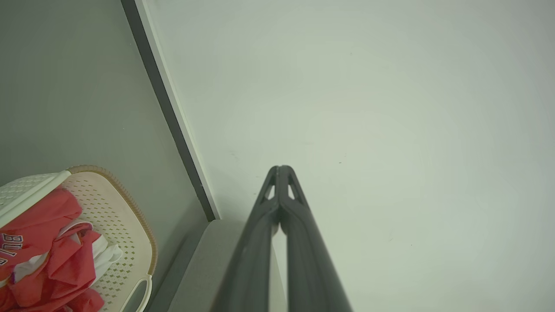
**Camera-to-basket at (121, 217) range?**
39.8 centimeters

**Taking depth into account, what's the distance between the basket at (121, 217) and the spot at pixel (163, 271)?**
37.0 centimeters

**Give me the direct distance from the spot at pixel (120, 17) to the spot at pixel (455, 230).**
125.8 centimeters

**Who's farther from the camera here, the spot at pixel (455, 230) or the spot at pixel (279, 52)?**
the spot at pixel (455, 230)

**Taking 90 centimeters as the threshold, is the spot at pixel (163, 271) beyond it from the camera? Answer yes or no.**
no

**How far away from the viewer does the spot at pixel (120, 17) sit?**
52.4 centimeters

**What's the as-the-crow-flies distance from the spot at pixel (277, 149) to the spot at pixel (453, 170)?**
56.6 centimeters

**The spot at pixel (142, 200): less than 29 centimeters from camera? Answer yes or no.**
no

